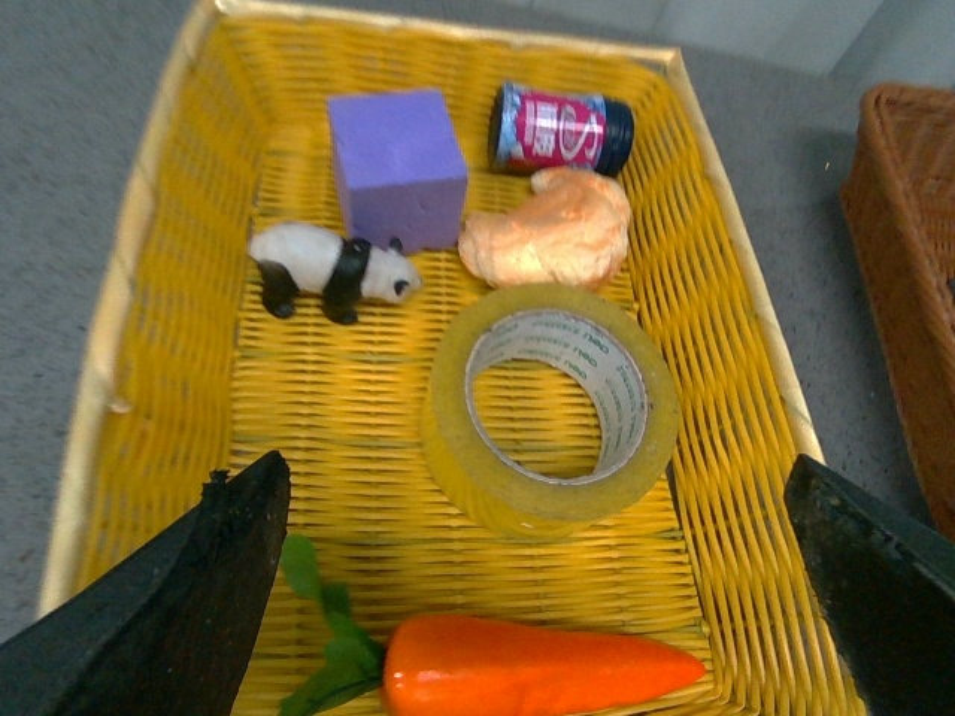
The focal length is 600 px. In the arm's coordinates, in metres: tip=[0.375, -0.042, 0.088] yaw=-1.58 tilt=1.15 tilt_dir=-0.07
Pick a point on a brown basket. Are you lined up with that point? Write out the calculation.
Brown basket: at (900, 187)
Where the gripper would land if it went straight down: (435, 645)
Offset right in the image ≈ 0.256 m
Offset up in the image ≈ 0.248 m
Image right, in the arm's axes = (cos(yaw), sin(yaw)) = (cos(-1.58), sin(-1.58)) = (-0.009, -1.000)
Image up, in the arm's axes = (-sin(yaw), cos(yaw)) = (1.000, -0.009)
Move = offset right × image right + offset up × image up = 0.256 × (-0.009, -1.000) + 0.248 × (1.000, -0.009) = (0.246, -0.258) m
New position = tip + move = (0.375, -0.042) + (0.246, -0.258) = (0.621, -0.300) m
Length of the move = √(0.246² + (-0.258)²) = 0.356 m
Lined up (within 0.02 m)? 0.356 ≥ 0.02, so no
